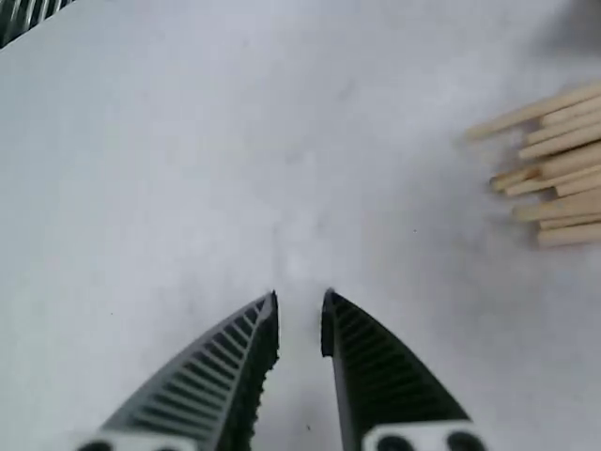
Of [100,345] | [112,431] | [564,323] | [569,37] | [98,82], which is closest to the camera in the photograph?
[112,431]

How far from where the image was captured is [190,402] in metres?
0.09

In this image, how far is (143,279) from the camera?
0.683 ft

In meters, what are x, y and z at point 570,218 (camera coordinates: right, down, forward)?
(0.087, -0.002, 0.138)

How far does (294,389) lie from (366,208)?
0.07m

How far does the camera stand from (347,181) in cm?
18.2

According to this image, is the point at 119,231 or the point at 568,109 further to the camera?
the point at 119,231

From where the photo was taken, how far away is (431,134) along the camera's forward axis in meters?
0.17

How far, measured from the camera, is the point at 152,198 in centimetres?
22.9

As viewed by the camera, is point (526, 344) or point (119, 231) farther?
point (119, 231)

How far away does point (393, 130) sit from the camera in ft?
0.59

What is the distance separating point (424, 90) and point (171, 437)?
160 millimetres

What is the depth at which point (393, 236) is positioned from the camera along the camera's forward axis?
0.536ft

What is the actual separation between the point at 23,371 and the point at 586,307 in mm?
249

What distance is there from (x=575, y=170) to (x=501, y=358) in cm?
6.6

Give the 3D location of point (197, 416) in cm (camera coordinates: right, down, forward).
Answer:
(-2.0, 3.8, 8.5)

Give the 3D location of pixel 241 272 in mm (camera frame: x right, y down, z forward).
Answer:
(-26, 21, 186)

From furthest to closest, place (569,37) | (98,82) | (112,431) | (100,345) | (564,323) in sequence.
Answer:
(98,82) > (100,345) > (569,37) > (564,323) > (112,431)

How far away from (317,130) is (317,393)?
4.53 inches

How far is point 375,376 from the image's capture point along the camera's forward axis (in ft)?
0.32

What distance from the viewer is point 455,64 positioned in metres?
0.18

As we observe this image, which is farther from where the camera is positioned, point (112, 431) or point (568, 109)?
point (568, 109)

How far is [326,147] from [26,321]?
0.19 metres
